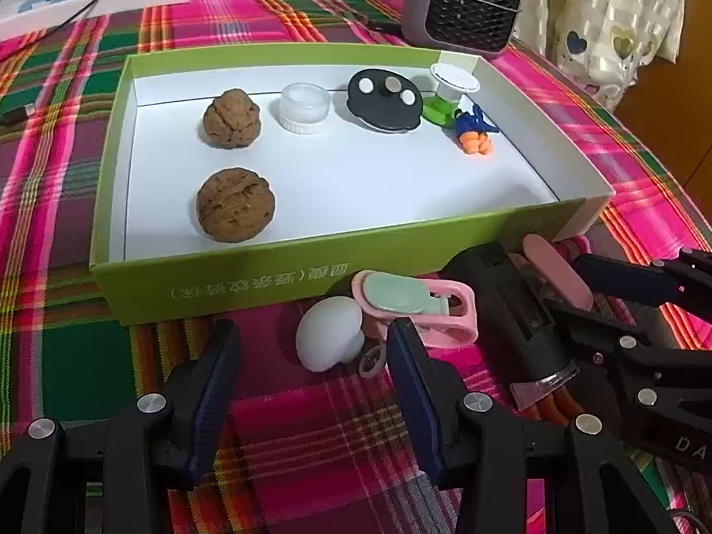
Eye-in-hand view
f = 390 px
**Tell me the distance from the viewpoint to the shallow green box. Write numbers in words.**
Twelve centimetres.

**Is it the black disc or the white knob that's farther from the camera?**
The black disc.

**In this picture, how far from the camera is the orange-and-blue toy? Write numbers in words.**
Twenty-one centimetres.

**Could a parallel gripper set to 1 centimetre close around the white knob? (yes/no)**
No.

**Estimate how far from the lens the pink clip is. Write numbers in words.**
Twelve centimetres.

